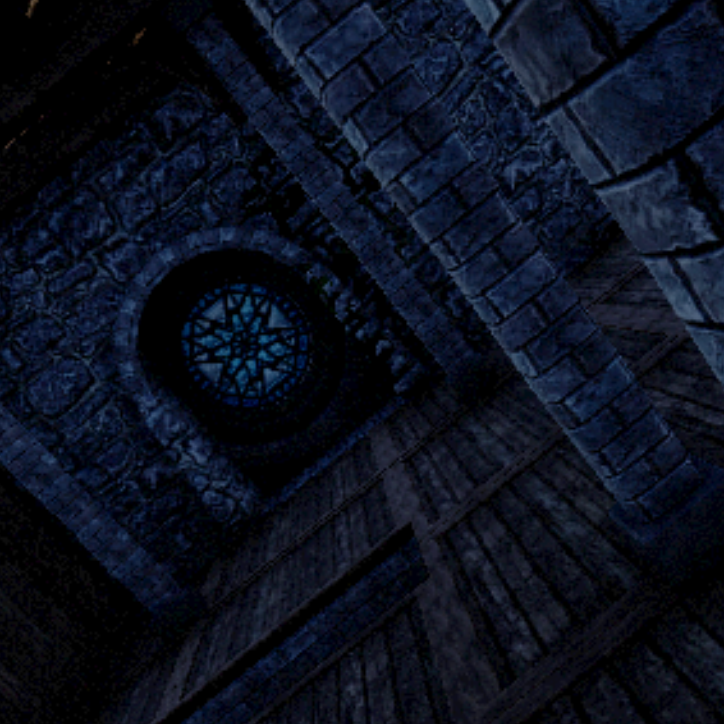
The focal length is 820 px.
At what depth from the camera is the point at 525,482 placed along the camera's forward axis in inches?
255

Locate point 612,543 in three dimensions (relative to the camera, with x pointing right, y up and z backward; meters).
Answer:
(1.51, -1.10, -4.69)

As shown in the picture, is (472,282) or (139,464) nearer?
(472,282)

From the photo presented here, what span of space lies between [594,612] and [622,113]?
354cm

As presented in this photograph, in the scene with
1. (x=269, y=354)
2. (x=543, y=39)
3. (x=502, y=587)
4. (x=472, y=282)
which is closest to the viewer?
(x=543, y=39)

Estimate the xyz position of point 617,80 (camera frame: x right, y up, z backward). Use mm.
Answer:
(368, 392, -1183)

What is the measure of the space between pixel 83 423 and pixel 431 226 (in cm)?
1002

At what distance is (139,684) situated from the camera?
9470 mm

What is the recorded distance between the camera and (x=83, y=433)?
41.1 ft

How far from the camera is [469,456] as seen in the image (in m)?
8.14

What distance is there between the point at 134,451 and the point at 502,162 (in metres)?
6.98

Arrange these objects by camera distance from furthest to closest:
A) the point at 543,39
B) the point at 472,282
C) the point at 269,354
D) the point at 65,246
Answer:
1. the point at 269,354
2. the point at 65,246
3. the point at 472,282
4. the point at 543,39

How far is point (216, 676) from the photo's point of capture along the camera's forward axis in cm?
766

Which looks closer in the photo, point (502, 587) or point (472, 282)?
point (472, 282)

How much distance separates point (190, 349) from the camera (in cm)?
1361

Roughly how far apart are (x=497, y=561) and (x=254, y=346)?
8641 millimetres

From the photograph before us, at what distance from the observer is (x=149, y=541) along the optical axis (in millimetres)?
12717

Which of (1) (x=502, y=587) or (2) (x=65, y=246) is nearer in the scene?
(1) (x=502, y=587)

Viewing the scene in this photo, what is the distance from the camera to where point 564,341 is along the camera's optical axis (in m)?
3.67

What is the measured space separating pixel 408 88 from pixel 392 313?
29.6 feet

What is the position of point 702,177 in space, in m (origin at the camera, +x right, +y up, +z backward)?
(0.50, 0.26, -1.19)

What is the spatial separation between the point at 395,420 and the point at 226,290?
11.7 ft

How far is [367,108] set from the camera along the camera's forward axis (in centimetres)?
354
